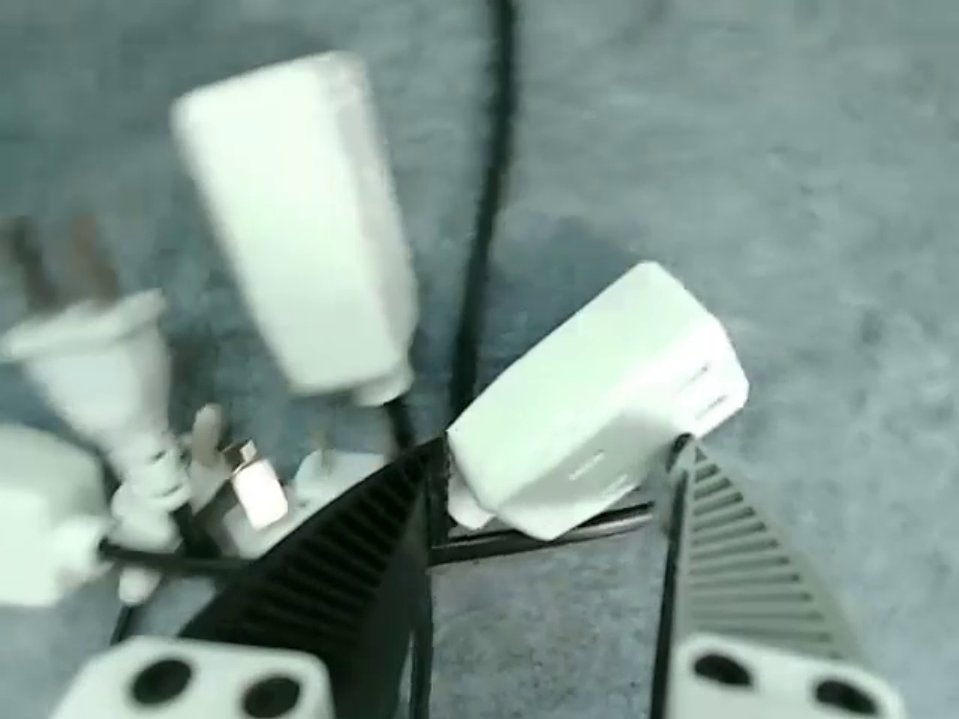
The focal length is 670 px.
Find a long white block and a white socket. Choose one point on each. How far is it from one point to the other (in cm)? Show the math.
Long white block: pixel (300, 223), depth ≈ 9.6 cm
White socket: pixel (592, 405), depth ≈ 10.3 cm
Gap across the image ≈ 5.0 cm
Depth gap = 10.3 − 9.6 = 0.7 cm
Total distance = √(gap across the image² + depth gap²) = √(5.0² + 0.7²) = 5.0 cm
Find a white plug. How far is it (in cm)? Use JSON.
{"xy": [90, 330], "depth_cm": 10.3}
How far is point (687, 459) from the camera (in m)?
0.111
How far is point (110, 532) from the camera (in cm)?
12.8
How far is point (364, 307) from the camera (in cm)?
10.1
